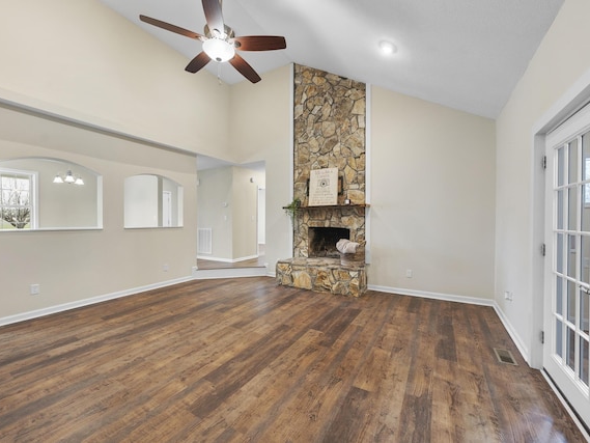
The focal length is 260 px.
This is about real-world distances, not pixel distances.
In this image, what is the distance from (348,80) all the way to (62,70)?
14.3 ft

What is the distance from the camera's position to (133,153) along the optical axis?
432 centimetres

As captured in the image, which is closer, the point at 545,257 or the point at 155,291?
the point at 545,257

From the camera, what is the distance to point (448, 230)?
4067 millimetres

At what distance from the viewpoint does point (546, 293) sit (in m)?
2.13

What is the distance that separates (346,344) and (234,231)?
14.5 ft

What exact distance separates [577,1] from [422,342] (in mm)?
2770

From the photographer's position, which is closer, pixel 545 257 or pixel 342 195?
pixel 545 257

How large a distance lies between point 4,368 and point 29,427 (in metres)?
1.03

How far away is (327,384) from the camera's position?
6.50 ft

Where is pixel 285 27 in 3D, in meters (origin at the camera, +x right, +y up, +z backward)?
(-0.14, 2.89, -3.90)

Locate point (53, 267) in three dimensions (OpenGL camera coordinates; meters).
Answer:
(-3.21, -0.60, -3.44)

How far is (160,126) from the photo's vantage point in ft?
15.4

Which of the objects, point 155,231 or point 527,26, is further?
point 155,231

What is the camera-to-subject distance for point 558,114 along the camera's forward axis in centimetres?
178

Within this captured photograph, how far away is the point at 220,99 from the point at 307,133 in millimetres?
2272

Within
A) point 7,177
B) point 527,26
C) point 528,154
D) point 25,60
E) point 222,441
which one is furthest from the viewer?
point 7,177

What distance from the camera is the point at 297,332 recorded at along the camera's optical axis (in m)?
2.89

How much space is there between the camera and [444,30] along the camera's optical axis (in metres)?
2.38

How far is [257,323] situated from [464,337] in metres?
2.26

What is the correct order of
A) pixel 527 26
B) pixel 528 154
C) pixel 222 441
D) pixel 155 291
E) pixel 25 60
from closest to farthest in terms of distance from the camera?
pixel 222 441
pixel 527 26
pixel 528 154
pixel 25 60
pixel 155 291

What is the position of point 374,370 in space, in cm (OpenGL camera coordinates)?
(65, -123, -217)

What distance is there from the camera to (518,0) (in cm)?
179
